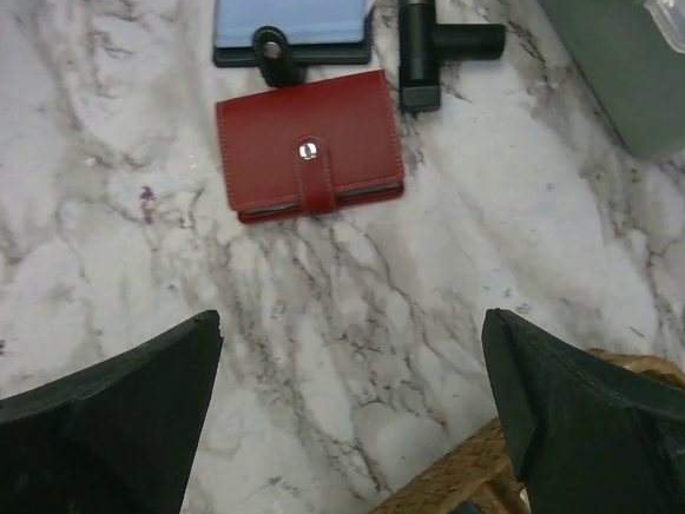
To grasp the card holder @ (x=311, y=149), what opening width is needed in cm? Just the number.
10.4

Between the wicker tray @ (x=476, y=473) and the card holder @ (x=311, y=149), what's closest to the camera?
wicker tray

